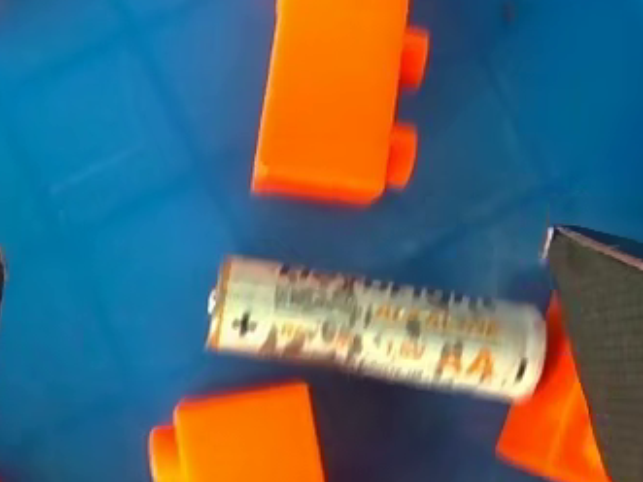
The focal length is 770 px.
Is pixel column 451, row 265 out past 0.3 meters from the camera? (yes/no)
No
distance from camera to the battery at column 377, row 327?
Depth: 0.109 meters.
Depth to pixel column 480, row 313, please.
Around 0.112 meters.
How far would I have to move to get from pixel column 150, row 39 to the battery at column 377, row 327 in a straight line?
approx 0.057 meters
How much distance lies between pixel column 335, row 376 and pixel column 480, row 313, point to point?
Estimated: 0.023 meters.
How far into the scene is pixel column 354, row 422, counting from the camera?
Looks like 0.117 meters.
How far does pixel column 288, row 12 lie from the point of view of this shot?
That's 0.109 meters.
